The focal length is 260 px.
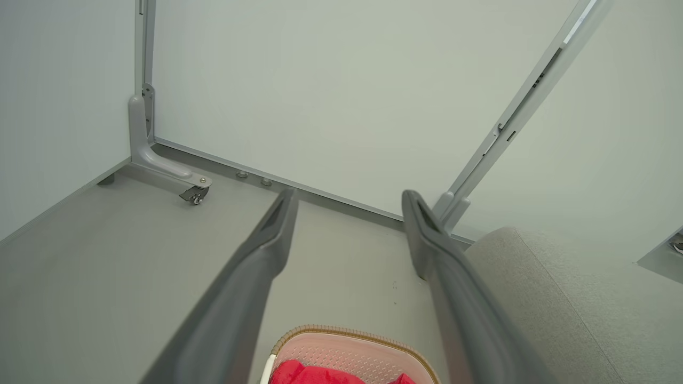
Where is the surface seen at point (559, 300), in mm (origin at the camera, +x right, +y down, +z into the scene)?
(397, 215, 458)

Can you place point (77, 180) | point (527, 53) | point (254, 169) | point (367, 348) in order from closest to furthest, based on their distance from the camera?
point (367, 348) → point (77, 180) → point (527, 53) → point (254, 169)

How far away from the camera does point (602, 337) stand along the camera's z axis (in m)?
0.39

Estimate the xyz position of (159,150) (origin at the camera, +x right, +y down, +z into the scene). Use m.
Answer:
(-0.583, -0.105, 0.818)

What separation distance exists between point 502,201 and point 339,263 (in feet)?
1.99

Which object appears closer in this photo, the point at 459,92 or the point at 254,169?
the point at 459,92

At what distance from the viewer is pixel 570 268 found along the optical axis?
0.51 metres

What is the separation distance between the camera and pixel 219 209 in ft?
2.47

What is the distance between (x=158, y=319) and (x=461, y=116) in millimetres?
868

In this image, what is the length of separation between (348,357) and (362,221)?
52.3 centimetres

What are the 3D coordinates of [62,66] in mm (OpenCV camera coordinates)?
(-465, -193, 401)

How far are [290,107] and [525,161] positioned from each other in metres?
0.74

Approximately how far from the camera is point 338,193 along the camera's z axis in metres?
0.88

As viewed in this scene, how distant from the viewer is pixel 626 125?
0.74 metres

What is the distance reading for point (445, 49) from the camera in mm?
649

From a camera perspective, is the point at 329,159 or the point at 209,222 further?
the point at 329,159

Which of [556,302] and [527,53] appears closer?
[556,302]

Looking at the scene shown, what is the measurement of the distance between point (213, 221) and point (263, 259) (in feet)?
2.38

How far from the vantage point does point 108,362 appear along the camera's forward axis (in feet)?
1.32

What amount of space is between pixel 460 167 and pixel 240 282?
2.846 feet

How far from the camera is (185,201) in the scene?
727 mm

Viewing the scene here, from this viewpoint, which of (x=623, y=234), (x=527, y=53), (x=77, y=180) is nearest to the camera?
(x=77, y=180)

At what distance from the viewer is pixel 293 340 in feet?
1.35
